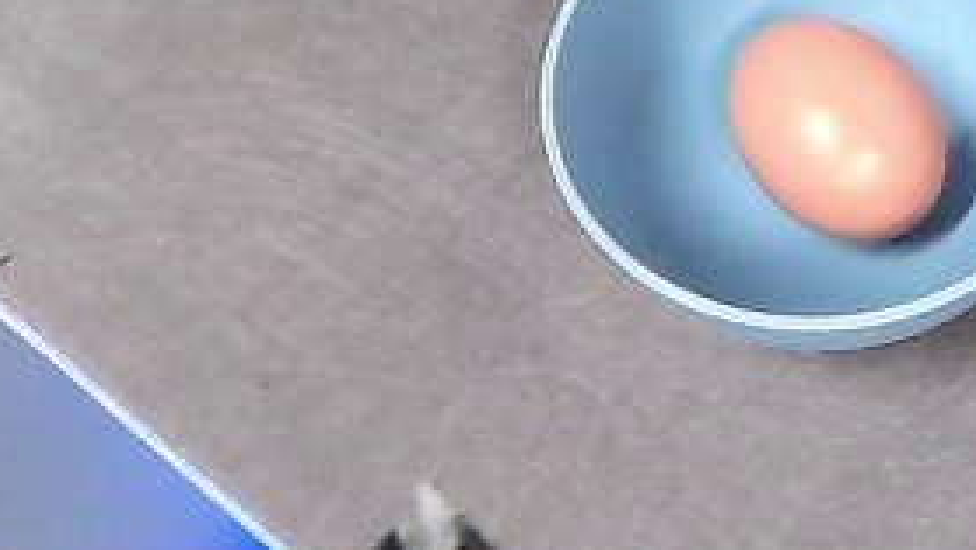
Prompt: will need to grip the egg at (841, 134), how wide is it
Reply in plain English.
Response: Looks like 6 centimetres.

